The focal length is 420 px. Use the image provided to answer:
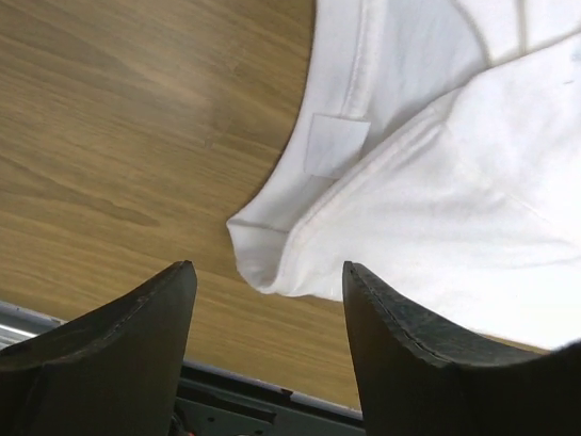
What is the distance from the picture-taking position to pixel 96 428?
0.234ft

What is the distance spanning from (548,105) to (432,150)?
53 millimetres

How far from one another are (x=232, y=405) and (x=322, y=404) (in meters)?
0.070

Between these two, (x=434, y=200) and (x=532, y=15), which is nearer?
(x=532, y=15)

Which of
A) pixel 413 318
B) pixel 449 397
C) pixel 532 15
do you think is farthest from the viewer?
pixel 532 15

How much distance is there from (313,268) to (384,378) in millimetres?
147

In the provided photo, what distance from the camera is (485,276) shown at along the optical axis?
244 millimetres

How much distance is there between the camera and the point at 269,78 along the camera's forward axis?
0.624ft

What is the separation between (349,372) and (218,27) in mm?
240

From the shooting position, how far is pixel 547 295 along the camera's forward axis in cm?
25.3

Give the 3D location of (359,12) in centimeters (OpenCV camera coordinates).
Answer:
(2.9, -8.5, 17.4)

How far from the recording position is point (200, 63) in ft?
0.611

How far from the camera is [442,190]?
20.8 cm

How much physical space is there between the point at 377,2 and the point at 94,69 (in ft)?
0.417

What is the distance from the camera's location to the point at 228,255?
243 mm

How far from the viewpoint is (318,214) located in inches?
8.35

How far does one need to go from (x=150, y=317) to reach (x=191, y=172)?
124 mm

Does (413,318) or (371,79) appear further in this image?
(371,79)

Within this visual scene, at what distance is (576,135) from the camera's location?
192 mm

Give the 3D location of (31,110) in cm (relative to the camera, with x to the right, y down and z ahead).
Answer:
(-12.3, -5.1, 19.5)

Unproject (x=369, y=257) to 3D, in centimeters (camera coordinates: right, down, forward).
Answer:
(4.4, 2.2, 23.2)

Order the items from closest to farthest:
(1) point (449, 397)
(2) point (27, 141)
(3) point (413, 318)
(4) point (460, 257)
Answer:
(1) point (449, 397), (3) point (413, 318), (2) point (27, 141), (4) point (460, 257)
